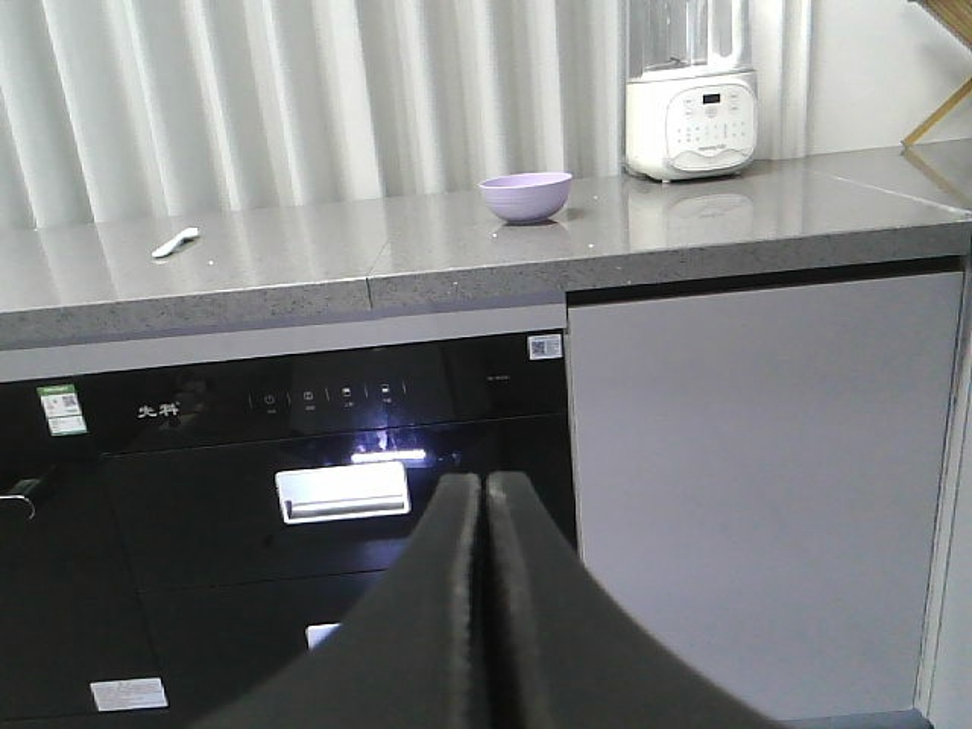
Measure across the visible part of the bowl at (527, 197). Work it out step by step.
True span ≈ 11.9 cm
Endpoints: (487, 203), (567, 193)
Span in pixels = √((567 − 487)² + (203 − 193)²) = 81 px
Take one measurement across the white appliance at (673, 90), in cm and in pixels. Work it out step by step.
True span ≈ 21.0 cm
Endpoints: (626, 90), (755, 90)
Span in pixels = 755 − 626 = 129 px
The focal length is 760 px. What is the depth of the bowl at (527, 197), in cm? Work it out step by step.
Depth = focal length × true span / span in pixels = 760 × 11.9 / 81 = 111.7 cm
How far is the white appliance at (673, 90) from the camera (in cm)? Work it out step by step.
Depth = focal length × true span / span in pixels = 760 × 21.0 / 129 = 123.7 cm
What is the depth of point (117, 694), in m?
1.090
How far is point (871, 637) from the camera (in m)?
1.070
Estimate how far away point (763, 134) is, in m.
1.434
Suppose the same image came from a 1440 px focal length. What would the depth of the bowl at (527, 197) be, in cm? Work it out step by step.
Depth = focal length × true span / span in pixels = 1440 × 11.9 / 81 = 211.6 cm
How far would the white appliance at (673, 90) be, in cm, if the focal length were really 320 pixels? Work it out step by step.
Depth = focal length × true span / span in pixels = 320 × 21.0 / 129 = 52.1 cm
